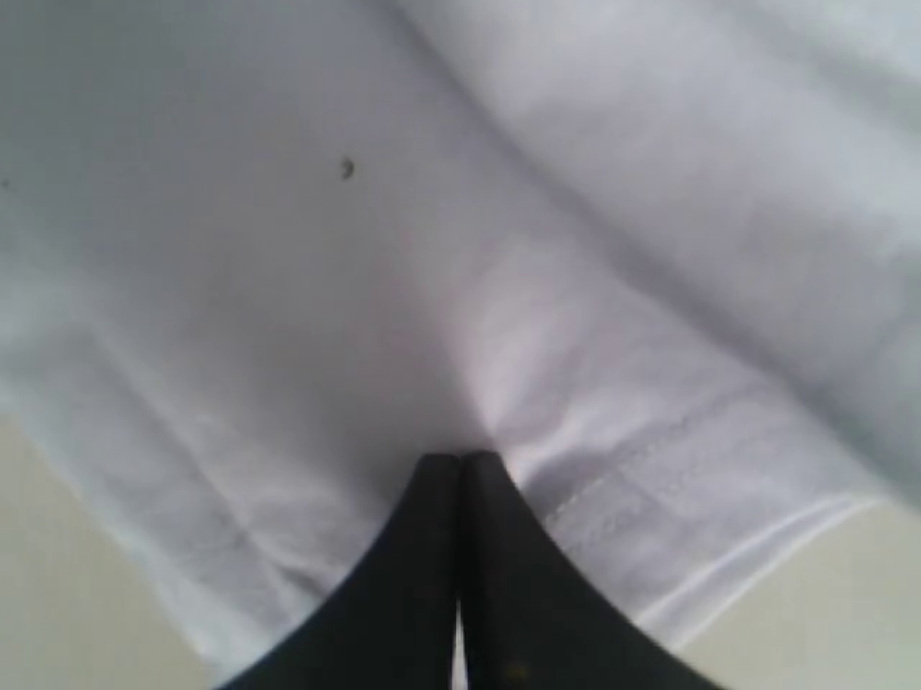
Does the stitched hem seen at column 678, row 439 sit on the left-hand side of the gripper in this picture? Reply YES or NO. NO
